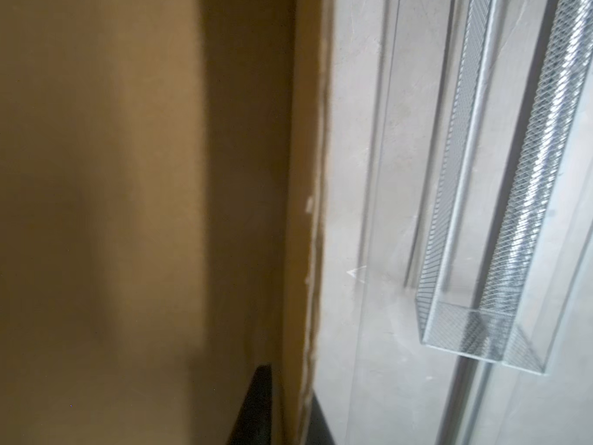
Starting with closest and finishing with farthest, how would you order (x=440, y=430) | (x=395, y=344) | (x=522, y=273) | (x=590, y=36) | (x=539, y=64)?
1. (x=590, y=36)
2. (x=539, y=64)
3. (x=522, y=273)
4. (x=395, y=344)
5. (x=440, y=430)

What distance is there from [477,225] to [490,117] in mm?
139

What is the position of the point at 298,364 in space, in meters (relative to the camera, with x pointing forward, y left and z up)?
(0.068, 0.000, -0.030)

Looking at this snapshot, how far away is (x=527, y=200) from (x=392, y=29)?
26.2cm

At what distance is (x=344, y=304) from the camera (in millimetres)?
515

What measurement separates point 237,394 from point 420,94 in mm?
403

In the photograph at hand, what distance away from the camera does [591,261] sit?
422 millimetres

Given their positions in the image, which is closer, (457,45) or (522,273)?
(457,45)

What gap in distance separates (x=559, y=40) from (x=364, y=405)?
0.59 m

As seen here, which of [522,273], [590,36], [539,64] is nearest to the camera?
[590,36]

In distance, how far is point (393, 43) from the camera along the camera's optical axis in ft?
1.25

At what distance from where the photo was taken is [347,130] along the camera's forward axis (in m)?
0.42

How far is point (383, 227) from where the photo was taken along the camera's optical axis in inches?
18.09

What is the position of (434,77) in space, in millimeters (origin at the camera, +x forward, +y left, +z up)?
(384, -177, 175)

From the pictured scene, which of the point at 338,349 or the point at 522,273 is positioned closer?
the point at 522,273

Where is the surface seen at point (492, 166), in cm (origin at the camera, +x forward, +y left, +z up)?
(40.7, -26.2, 7.1)

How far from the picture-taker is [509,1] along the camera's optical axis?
347 mm

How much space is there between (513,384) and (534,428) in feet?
0.30

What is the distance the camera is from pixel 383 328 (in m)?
0.52

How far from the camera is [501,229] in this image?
1.368 feet

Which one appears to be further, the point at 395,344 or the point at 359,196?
the point at 395,344

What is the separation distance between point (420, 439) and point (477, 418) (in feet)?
0.39

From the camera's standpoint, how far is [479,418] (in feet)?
1.72
